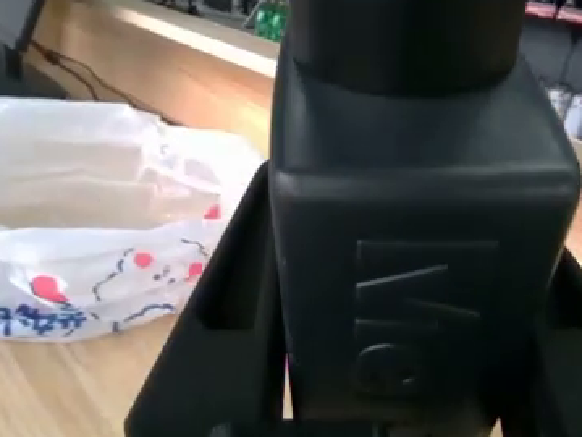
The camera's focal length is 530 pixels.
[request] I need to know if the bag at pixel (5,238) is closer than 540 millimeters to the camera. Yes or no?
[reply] yes
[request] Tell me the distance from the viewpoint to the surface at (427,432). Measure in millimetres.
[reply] The distance from the camera to the surface at (427,432) is 88 millimeters.
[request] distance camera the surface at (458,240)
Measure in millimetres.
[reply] The surface at (458,240) sits 62 millimeters from the camera.
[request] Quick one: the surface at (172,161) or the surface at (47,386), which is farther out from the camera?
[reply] Depth comparison of the surface at (47,386) and the surface at (172,161): the farther is the surface at (172,161).
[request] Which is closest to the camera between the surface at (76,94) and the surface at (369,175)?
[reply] In this photo, of the surface at (76,94) and the surface at (369,175), the one closer to the camera is the surface at (369,175).
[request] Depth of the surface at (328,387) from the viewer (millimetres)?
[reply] In camera coordinates, the surface at (328,387) has a depth of 82 millimeters.
